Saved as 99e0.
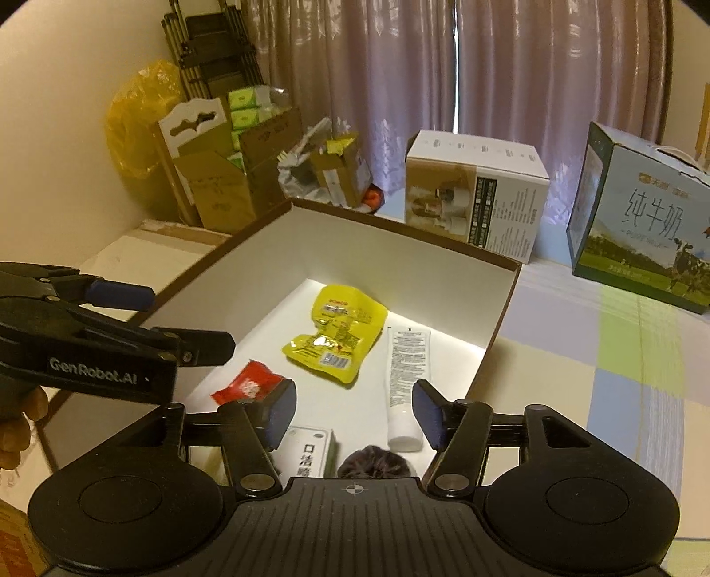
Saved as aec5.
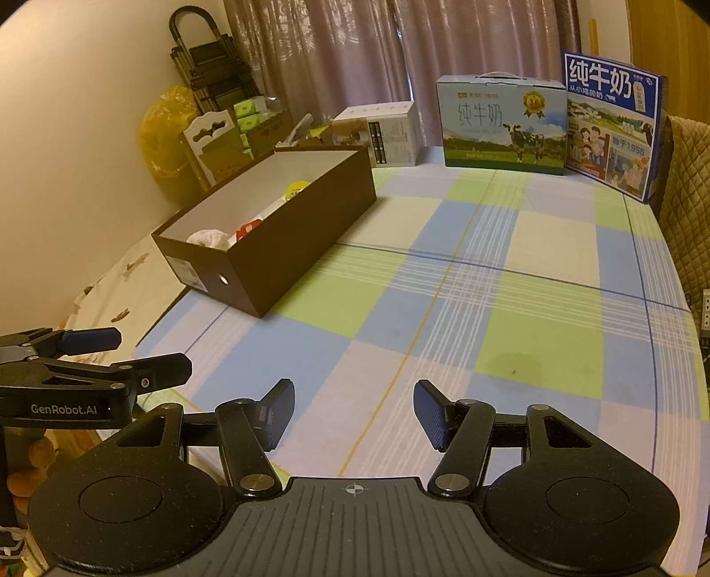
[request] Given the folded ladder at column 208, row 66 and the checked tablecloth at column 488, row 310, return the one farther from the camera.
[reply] The folded ladder is the more distant one.
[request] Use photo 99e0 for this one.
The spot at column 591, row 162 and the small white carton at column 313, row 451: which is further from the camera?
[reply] The spot at column 591, row 162 is farther.
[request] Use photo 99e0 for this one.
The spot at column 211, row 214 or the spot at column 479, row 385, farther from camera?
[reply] Farther: the spot at column 211, row 214
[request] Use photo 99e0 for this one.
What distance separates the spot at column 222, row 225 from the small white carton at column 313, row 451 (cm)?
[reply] Roughly 100 centimetres.
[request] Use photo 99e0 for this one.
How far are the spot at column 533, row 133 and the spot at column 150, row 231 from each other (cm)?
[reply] About 163 centimetres apart.
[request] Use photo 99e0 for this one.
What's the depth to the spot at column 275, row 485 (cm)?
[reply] About 6 centimetres.
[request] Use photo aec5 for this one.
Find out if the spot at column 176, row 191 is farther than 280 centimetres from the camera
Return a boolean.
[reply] false
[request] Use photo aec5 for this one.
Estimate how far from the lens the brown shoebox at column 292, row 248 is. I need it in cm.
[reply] It's 48 centimetres away.
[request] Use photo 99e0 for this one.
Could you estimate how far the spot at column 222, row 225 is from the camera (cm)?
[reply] It's 106 centimetres away.
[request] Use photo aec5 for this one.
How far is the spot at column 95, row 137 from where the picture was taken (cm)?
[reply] Somewhere near 112 centimetres.
